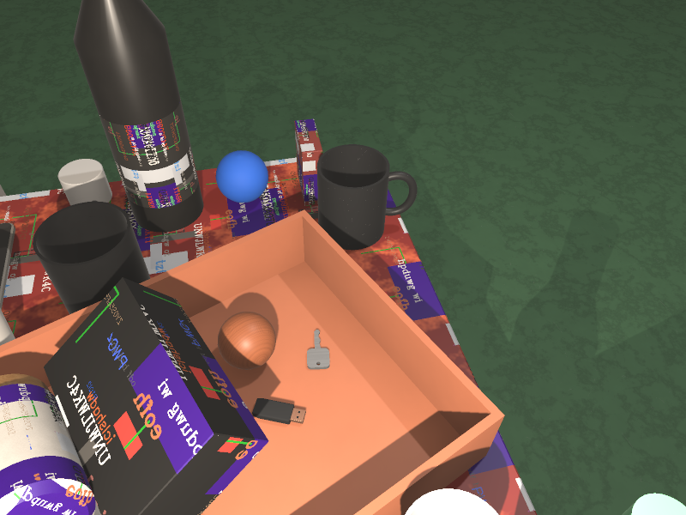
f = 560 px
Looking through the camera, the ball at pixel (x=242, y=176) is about 27.2 inches away.
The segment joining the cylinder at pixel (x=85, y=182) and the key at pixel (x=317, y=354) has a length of 14.6 inches.
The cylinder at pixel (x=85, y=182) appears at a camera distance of 27.3 inches.
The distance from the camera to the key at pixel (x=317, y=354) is 22.5 inches.
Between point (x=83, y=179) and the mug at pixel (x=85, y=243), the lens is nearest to the mug at pixel (x=85, y=243).
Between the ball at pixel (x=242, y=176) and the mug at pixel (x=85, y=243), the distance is 7.7 inches.
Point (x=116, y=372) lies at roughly 16.4 inches from the camera.
